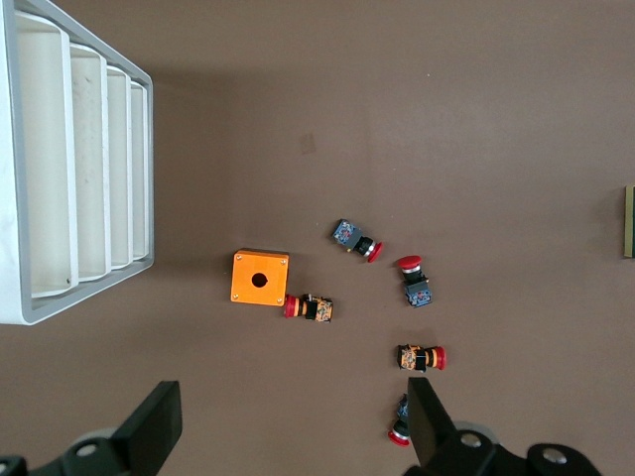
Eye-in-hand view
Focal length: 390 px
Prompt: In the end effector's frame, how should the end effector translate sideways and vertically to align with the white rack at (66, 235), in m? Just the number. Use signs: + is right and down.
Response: [-0.246, -0.050]

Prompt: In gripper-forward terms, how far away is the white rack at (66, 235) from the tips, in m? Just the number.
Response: 0.225

